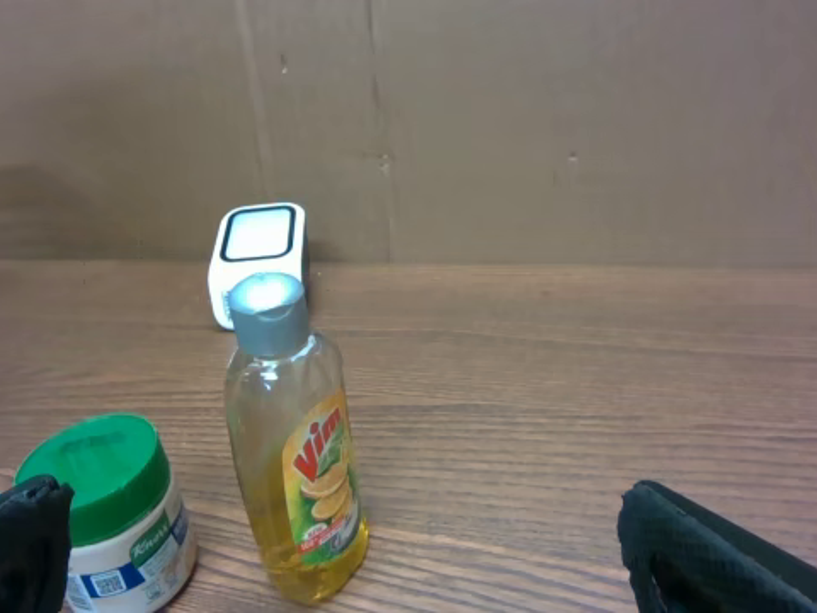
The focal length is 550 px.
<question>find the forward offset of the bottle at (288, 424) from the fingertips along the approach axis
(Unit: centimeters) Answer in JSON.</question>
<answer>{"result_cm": 11.2}</answer>
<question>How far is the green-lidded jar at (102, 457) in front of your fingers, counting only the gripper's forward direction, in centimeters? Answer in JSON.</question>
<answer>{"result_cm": 12.8}</answer>
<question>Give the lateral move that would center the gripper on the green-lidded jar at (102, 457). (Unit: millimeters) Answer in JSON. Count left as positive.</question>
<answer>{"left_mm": 118}</answer>
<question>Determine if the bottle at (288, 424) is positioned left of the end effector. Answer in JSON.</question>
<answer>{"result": true}</answer>
